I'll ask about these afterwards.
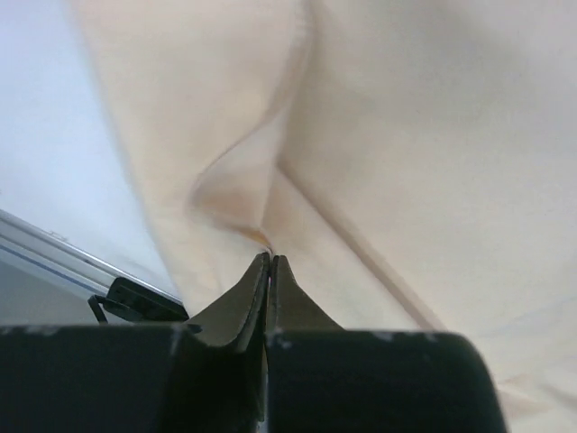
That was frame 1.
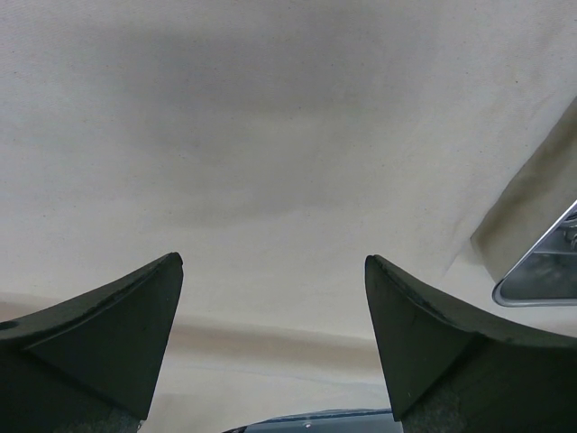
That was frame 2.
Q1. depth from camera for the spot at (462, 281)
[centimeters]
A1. roughly 28.8 centimeters

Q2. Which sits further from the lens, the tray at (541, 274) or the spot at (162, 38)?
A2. the tray at (541, 274)

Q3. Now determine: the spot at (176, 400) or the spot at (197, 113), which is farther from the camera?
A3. the spot at (176, 400)

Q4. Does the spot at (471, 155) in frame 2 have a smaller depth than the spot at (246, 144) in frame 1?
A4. yes

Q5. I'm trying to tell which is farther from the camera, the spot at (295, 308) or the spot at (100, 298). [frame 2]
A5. the spot at (295, 308)

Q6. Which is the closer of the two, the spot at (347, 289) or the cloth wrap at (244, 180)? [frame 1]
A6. the cloth wrap at (244, 180)

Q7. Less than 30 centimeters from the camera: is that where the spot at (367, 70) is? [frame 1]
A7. yes

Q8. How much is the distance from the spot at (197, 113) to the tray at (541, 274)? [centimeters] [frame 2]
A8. roughly 26.9 centimeters

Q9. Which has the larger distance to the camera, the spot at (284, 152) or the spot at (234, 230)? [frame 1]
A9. the spot at (234, 230)

